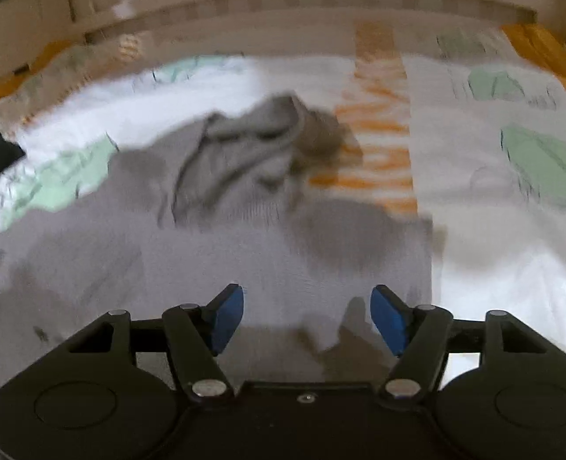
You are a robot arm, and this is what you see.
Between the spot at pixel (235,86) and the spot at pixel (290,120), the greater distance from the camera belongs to the spot at pixel (235,86).
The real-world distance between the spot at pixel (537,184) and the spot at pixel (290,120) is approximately 26.0 centimetres.
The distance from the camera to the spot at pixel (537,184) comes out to 24.2 centimetres.
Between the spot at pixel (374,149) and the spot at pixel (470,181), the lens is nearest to the spot at pixel (470,181).
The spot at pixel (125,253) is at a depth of 25.6 centimetres.
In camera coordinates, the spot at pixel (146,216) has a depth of 28.4 centimetres.
